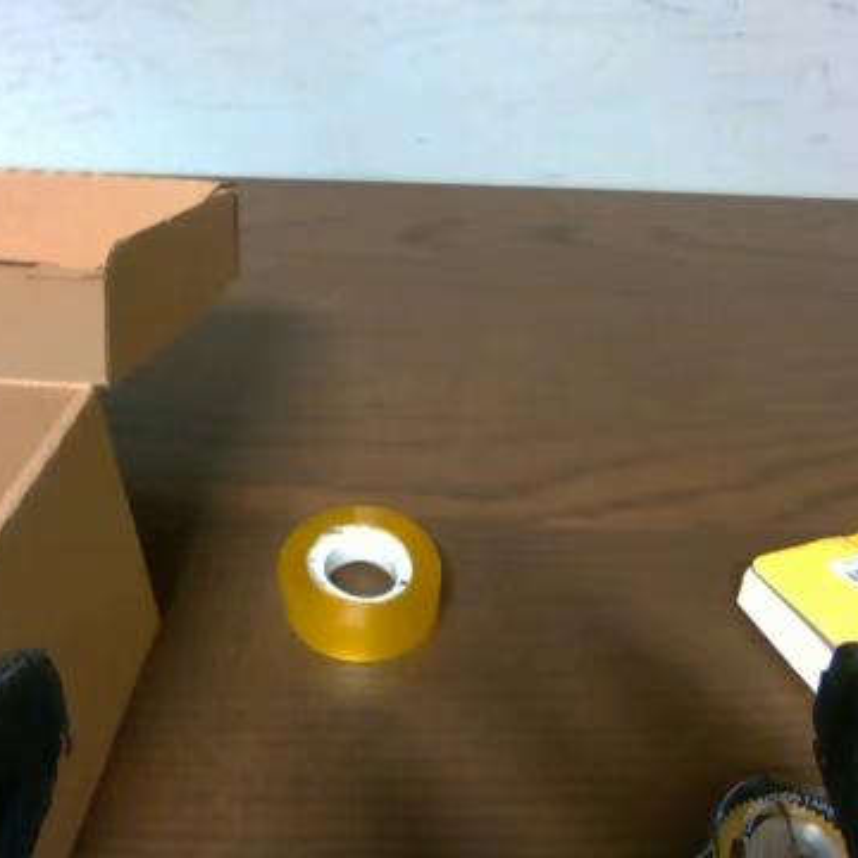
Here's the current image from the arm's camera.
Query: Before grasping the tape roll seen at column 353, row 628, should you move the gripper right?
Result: No
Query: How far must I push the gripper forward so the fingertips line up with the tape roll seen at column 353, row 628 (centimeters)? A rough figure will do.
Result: 13
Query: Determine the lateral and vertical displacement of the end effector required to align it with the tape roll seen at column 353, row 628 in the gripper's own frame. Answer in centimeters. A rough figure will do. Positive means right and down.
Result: -3, 9
